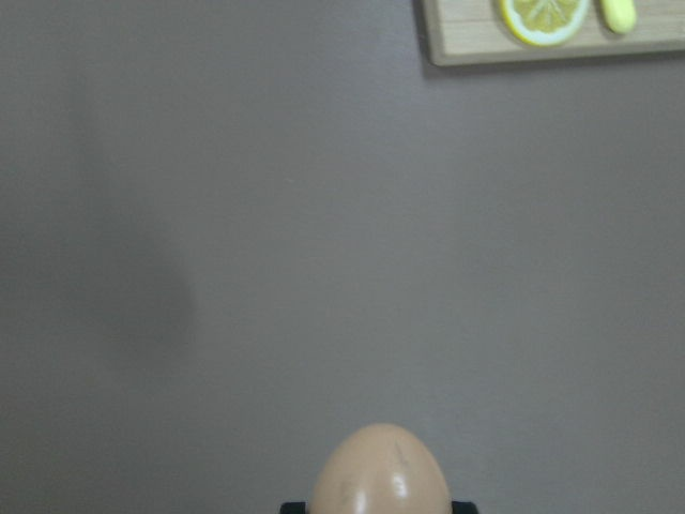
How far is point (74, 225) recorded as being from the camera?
0.26m

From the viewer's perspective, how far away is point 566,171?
33.5cm

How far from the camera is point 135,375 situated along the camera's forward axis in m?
0.26

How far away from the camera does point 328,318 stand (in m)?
0.29

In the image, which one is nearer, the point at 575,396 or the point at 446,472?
the point at 446,472

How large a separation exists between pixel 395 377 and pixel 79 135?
0.22 m

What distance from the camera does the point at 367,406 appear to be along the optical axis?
0.29 m

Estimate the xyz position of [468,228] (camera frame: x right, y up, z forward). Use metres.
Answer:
(0.079, 0.020, 0.315)

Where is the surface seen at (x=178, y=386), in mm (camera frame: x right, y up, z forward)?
(-89, -68, 268)

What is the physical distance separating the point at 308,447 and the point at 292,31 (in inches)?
9.47

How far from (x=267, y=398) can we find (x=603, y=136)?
283 mm

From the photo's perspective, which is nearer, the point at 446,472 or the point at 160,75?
the point at 160,75

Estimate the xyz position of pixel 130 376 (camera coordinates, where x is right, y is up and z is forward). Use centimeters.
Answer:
(-11.2, -6.1, 26.2)

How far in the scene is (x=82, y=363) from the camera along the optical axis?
257 mm

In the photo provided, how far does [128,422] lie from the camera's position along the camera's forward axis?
0.26 meters

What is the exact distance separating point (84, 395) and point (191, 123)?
0.507 ft

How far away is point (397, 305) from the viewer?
30.1 centimetres

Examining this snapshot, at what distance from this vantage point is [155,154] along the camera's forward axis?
0.27 meters

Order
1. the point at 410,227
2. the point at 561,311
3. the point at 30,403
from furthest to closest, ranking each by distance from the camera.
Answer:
the point at 561,311, the point at 410,227, the point at 30,403

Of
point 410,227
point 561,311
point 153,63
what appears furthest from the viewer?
point 561,311

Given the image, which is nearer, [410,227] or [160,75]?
[160,75]

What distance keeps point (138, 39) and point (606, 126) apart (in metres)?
0.30

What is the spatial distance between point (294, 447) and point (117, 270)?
0.14 m
